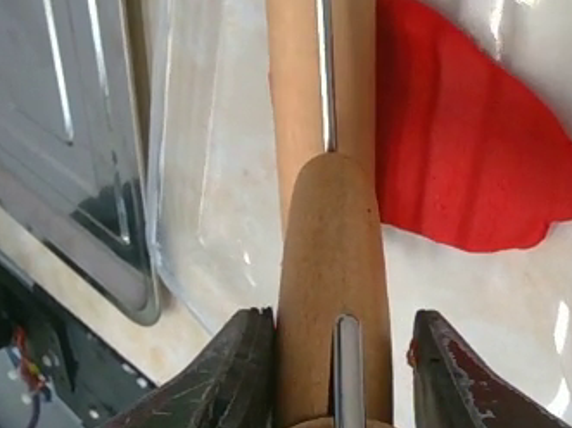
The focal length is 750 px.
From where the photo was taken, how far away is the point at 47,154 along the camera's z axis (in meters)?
0.467

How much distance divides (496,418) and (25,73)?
0.406 metres

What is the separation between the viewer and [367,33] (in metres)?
0.196

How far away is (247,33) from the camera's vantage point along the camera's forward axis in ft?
0.904

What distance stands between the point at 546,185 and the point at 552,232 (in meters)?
0.019

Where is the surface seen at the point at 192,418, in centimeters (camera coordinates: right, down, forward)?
(-1.1, 2.4, 8.8)

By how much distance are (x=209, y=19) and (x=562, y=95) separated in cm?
14.9

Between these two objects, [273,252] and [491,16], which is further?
[273,252]

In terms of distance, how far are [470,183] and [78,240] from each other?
0.317 m

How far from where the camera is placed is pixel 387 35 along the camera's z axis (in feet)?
0.712

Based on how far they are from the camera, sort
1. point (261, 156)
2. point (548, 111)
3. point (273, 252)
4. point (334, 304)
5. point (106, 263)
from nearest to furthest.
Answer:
point (334, 304) → point (548, 111) → point (261, 156) → point (273, 252) → point (106, 263)

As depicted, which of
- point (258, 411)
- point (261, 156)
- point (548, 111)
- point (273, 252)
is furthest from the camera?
point (273, 252)

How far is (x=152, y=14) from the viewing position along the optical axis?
1.046 feet

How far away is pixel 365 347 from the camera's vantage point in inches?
4.76

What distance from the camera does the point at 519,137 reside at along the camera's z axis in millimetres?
197

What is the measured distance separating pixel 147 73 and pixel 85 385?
327 mm

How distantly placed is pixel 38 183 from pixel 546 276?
0.367m

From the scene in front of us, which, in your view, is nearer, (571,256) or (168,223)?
(571,256)

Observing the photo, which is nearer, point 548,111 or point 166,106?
point 548,111

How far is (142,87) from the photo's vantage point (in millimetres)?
348

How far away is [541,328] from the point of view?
0.739ft

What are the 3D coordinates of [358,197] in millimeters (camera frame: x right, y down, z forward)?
(17, -4, 172)

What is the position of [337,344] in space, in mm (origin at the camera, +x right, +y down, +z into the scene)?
(8, 20, 116)
